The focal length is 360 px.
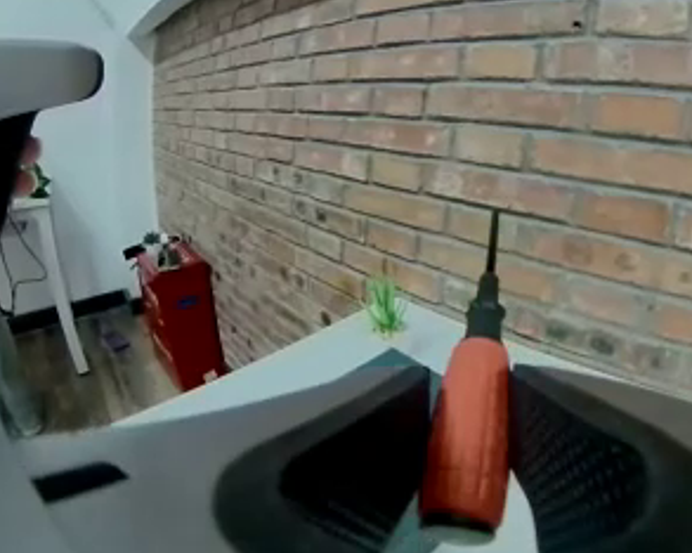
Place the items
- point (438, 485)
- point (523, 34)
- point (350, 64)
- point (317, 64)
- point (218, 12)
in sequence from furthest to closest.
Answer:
point (218, 12) → point (317, 64) → point (350, 64) → point (523, 34) → point (438, 485)

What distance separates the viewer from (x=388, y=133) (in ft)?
1.77

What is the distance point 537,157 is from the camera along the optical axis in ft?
1.20

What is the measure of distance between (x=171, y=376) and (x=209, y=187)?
0.83 m

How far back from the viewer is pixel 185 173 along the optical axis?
1.37 metres

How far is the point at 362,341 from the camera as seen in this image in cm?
50.8

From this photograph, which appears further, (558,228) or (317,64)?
(317,64)

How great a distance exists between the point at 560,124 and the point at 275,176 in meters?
0.66

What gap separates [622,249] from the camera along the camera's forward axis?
12.67 inches

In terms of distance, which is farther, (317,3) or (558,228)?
(317,3)

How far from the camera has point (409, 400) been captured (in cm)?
10.2

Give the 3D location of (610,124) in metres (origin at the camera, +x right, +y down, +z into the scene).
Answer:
(0.281, -0.159, 0.287)

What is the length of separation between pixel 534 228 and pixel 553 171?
78 mm

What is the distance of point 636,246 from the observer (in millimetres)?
309

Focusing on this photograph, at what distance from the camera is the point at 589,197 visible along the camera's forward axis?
1.093 feet

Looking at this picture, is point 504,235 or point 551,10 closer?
point 551,10

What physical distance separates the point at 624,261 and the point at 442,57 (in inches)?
14.53

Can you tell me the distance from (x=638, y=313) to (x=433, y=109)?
1.282ft

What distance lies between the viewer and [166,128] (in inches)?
58.80

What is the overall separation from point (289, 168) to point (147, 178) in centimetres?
139.3

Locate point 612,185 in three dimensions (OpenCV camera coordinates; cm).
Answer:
(29.0, -9.1, 30.8)

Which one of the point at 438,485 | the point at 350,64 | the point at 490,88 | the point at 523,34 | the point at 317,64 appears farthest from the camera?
the point at 317,64

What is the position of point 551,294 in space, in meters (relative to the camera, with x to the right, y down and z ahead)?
(0.257, 0.033, 0.409)
